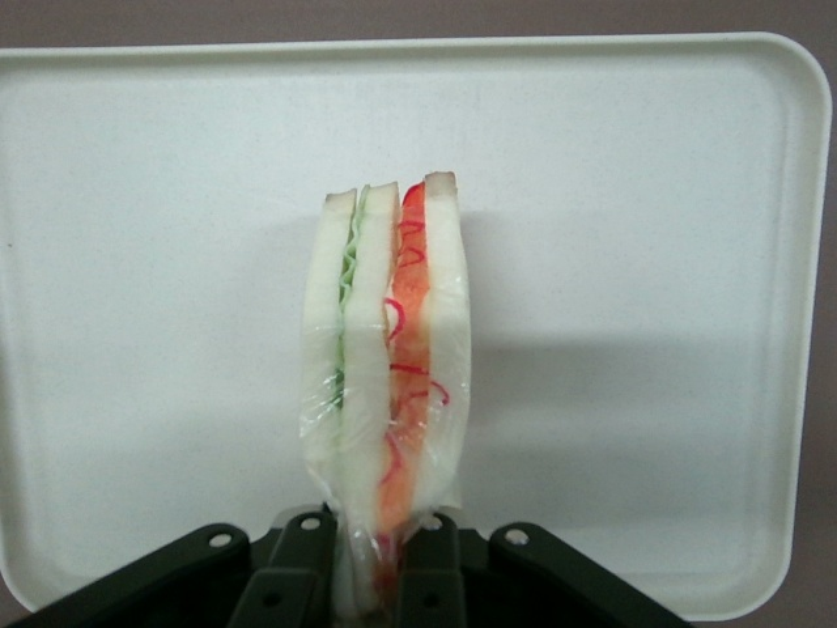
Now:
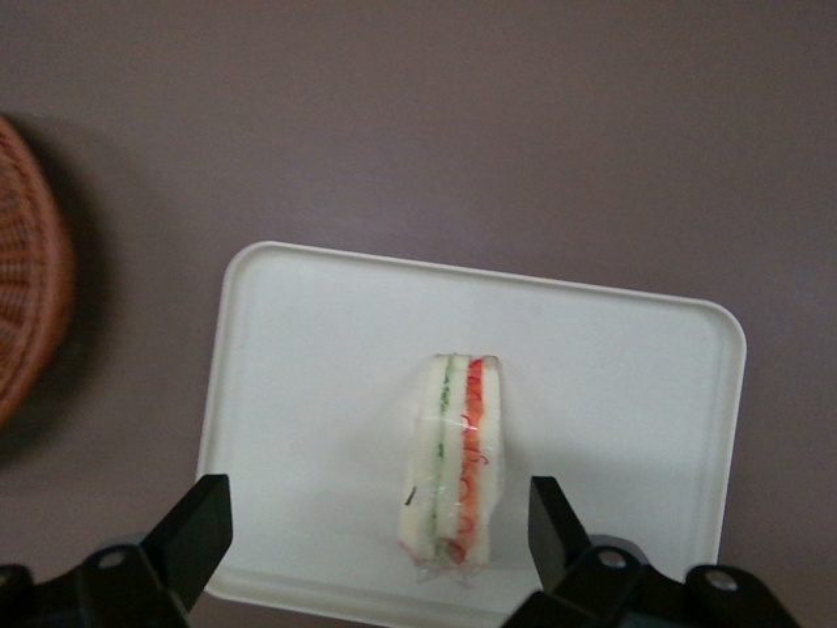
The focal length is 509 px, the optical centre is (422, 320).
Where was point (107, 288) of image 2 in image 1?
out of view
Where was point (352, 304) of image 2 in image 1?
[168, 140]
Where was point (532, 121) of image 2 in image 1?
out of view
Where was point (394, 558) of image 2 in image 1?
hidden
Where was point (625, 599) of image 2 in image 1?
on the gripper
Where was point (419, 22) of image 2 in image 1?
out of view
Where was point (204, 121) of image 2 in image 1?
out of view
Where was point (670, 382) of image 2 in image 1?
[705, 189]
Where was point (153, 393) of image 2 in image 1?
out of view
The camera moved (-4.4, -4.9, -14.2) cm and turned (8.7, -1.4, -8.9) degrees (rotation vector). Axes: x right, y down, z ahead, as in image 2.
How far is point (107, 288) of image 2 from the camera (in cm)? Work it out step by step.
Same point in image 1: out of view, so can't triangulate
Depth by eye ≈ 38.8 cm
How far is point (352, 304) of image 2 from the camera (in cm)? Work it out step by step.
Same point in image 1: (168, 140)
Lens distortion: small
With the camera's turn undone = (168, 140) rotated by (-8.7, 1.4, 8.9) degrees = (218, 191)
Disparity in x = 218 - 352 = -134 px
Pixels from centre = 218 - 422 = -204 px
Depth = (focal length * move right - pixels from centre * move ahead) / disparity = (509 * (-4.4) - (-204) * (-14.2)) / (-134) = (-2239.6 - 2896.8) / (-134) = -5136.4 / (-134) = 38.3 cm
